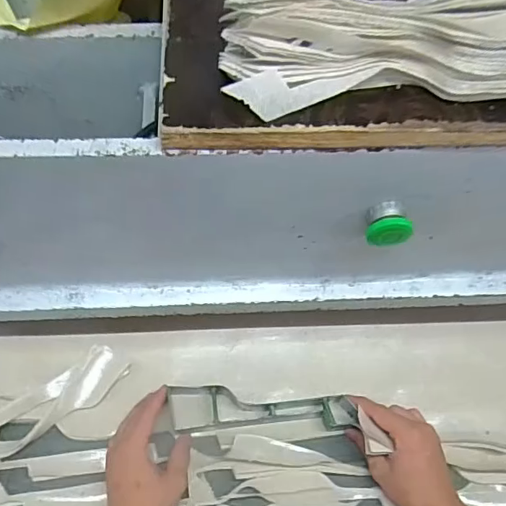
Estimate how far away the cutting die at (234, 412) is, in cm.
55.9
